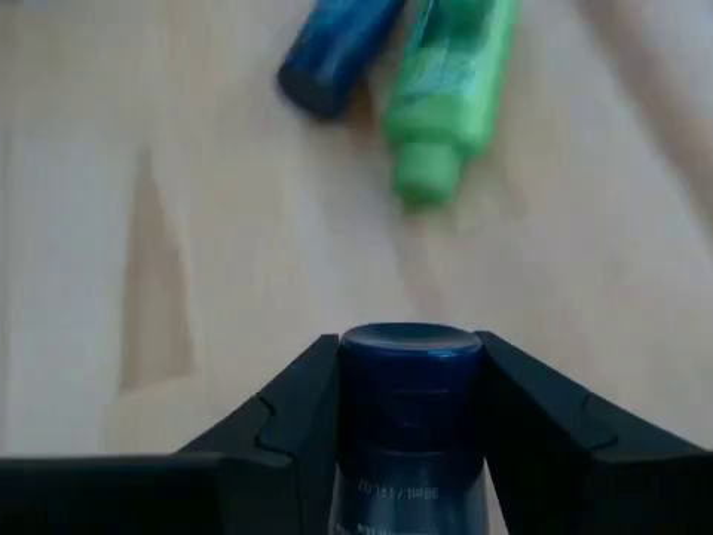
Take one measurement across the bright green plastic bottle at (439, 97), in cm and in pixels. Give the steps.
Physical span ~ 3.7 cm
Edges: (392, 88), (496, 110)
Apparent span = sqrt((496 - 392)**2 + (110 - 88)**2) = 106 px
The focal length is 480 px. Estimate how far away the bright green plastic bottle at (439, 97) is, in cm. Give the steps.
Depth = focal length * physical span / apparent span = 480 * 3.7 / 106 = 16.8 cm
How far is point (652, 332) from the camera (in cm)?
14.8
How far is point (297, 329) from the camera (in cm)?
17.2
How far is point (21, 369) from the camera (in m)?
0.190
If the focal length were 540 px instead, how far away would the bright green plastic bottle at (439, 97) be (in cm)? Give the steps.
Depth = focal length * physical span / apparent span = 540 * 3.7 / 106 = 18.8 cm
